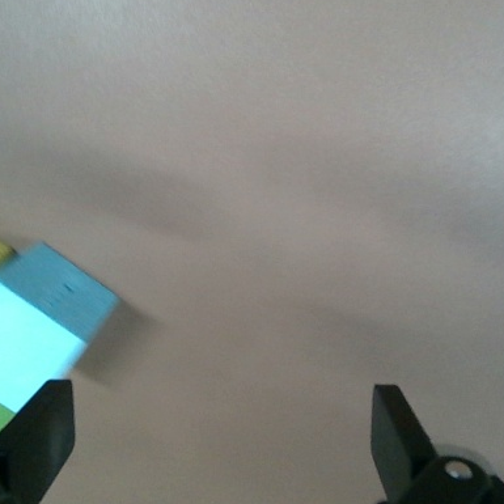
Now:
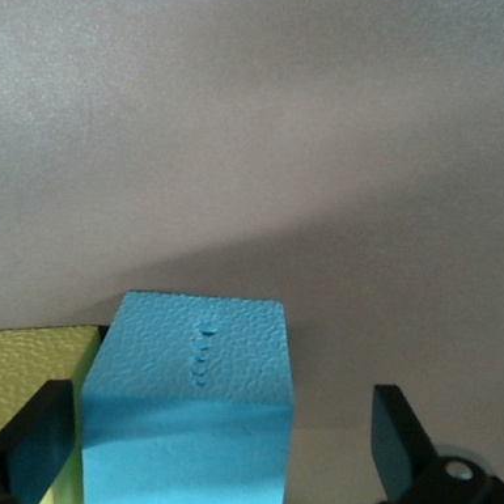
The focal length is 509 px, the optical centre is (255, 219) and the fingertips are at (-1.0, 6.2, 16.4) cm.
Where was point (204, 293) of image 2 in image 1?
[80, 267]
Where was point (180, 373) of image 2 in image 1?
[42, 298]
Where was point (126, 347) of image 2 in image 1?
[24, 269]
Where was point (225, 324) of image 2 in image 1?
[80, 289]
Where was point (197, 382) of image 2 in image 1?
[46, 306]
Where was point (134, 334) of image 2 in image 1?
[31, 265]
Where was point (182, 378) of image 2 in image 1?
[42, 301]
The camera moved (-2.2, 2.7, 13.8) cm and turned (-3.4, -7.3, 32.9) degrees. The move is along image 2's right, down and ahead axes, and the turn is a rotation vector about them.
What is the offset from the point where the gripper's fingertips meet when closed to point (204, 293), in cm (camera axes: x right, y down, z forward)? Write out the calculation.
In image 1: (80, 267)
Lens distortion: small, but the shift is too small to rely on once the turn is undone
Depth by eye ≈ 19.3 cm
Right of the camera = (x − centre x) × depth / focal length = (204 − 255) × 19.3 / 509 = -1.9 cm
Down from the camera = (y − centre y) × depth / focal length = (293 − 219) × 19.3 / 509 = 2.8 cm
From the fingertips = (right, down, depth) − fingertips = (-1.9, 2.8, 19.3) − (-1.0, 6.2, 16.4) = (-0.9, -3.4, 2.9) cm
Between the fingers? no
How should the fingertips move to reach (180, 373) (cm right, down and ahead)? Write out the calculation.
In image 1: (42, 298)
Lens distortion: small
With the camera's turn undone = (42, 298) rotated by (3.4, 7.3, -32.9) degrees = (177, 347)
Disparity in y = 347 − 373 = -26 px
Pixels from centre = 347 − 219 = 128 px
Depth = (focal length × move down − pixels from centre × move ahead) / disparity = (509 × 2.7 − 128 × 13.8) / (-26) = (1374.3 − 1766.4) / (-26) = -392.1 / (-26) = 15.1 cm
Right of the camera = (x − centre x) × depth / focal length = (180 − 255) × 15.1 / 509 = -2.2 cm
Down from the camera = (y − centre y) × depth / focal length = (373 − 219) × 15.1 / 509 = 4.6 cm
From the fingertips = (right, down, depth) − fingertips = (-2.2, 4.6, 15.1) − (-1.0, 6.2, 16.4) = (-1.2, -1.6, -1.3) cm
Between the fingers? maybe
